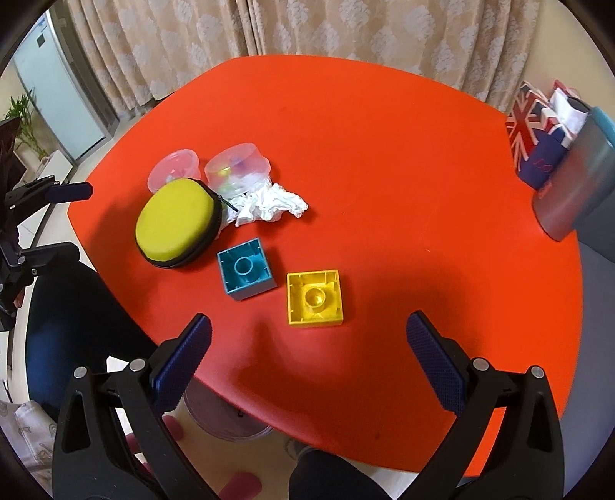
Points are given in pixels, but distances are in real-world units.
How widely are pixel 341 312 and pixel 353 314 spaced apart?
0.025m

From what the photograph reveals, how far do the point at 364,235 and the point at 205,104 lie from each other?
0.335 m

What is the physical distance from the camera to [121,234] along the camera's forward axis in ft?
0.657

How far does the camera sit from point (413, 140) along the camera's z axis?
225 millimetres

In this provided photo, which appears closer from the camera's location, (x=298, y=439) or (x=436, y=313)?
(x=298, y=439)

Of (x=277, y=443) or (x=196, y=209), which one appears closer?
(x=196, y=209)

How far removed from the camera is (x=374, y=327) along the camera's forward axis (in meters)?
0.146

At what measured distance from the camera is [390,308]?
0.150 metres

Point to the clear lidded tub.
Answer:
(237, 168)

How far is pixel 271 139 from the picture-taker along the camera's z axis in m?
0.239

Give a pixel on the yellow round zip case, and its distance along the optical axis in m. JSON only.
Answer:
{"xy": [178, 224], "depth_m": 0.153}

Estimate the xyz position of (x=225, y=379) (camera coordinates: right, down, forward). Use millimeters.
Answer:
(-55, 88, 136)

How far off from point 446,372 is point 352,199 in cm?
15.3

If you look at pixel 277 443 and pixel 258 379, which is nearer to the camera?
pixel 258 379

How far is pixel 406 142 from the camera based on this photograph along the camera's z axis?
0.735 ft

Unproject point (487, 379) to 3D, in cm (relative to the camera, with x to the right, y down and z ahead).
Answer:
(6.1, 4.5, 5.3)

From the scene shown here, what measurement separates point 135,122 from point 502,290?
2282 millimetres

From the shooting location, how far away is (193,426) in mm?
474

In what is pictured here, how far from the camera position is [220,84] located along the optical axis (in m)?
0.339
